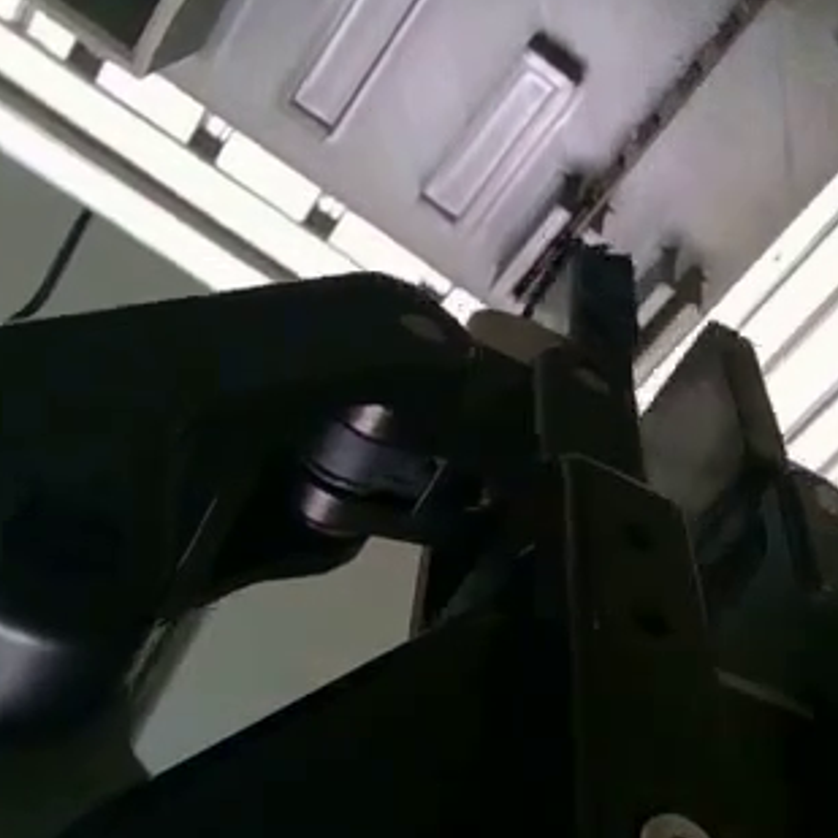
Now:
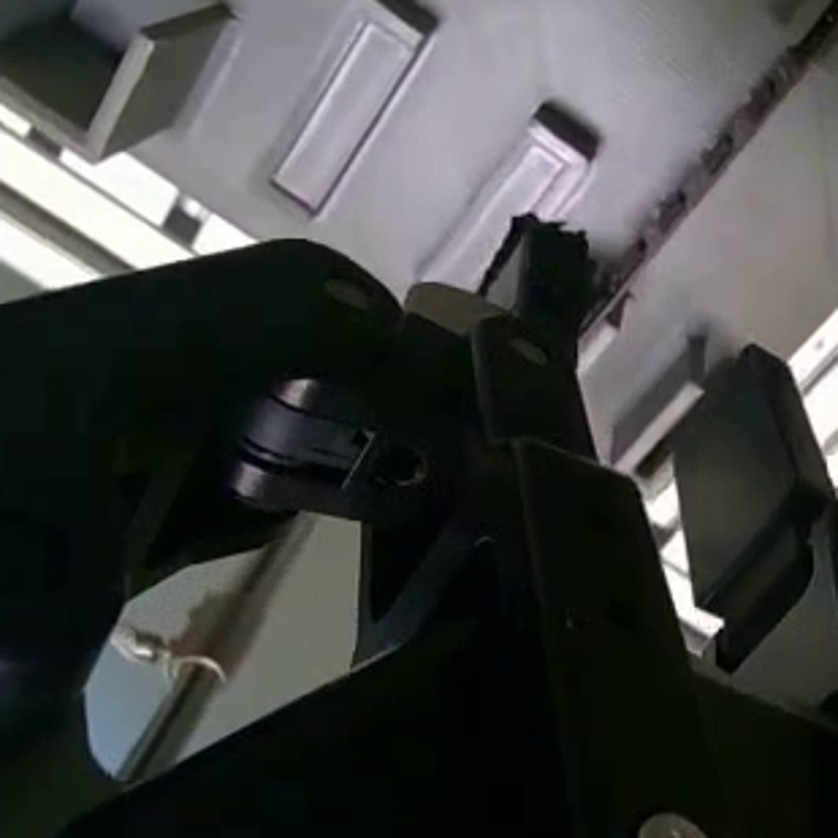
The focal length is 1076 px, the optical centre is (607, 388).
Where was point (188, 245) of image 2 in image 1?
[212, 161]
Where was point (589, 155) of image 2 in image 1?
[576, 81]
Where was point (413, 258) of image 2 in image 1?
[417, 174]
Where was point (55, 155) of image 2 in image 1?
[92, 75]
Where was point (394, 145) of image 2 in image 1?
[402, 69]
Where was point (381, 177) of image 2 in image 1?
[389, 98]
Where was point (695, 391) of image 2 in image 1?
[666, 292]
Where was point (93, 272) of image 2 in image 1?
[124, 184]
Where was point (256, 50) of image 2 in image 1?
out of view
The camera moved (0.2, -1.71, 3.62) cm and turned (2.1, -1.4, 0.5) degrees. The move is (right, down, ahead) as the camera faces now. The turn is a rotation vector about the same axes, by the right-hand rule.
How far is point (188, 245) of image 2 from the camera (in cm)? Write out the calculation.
In image 1: (212, 161)
Lens distortion: small
With the camera's turn undone = (212, 161) rotated by (-2.1, 1.4, -0.5) degrees = (242, 207)
Disparity in x = 242 − 188 = 54 px
Pixels from centre = 242 − 607 = -365 px
Depth = (focal length × move right − pixels from centre × move ahead) ÷ disparity = (1076 × 0.2 − (-365) × 3.62) ÷ 54 = (215.2 − (-1321.3)) ÷ 54 = 1536.5 ÷ 54 = 28.5 cm
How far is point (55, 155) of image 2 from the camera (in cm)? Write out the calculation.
In image 1: (92, 75)
Lens distortion: small
With the camera's turn undone = (92, 75) rotated by (-2.1, 1.4, -0.5) degrees = (126, 125)
Disparity in x = 126 − 55 = 71 px
Pixels from centre = 126 − 607 = -481 px
Depth = (focal length × move right − pixels from centre × move ahead) ÷ disparity = (1076 × 0.2 − (-481) × 3.62) ÷ 71 = (215.2 − (-1741.22)) ÷ 71 = 1956.42 ÷ 71 = 27.6 cm
